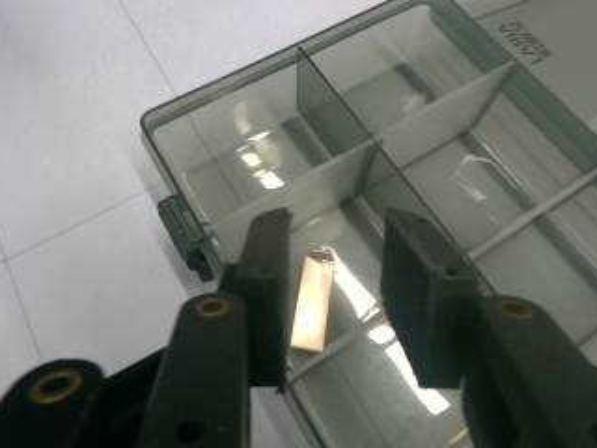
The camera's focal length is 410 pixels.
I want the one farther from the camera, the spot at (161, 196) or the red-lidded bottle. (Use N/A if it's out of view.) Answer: N/A
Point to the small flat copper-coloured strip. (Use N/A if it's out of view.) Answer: (312, 303)
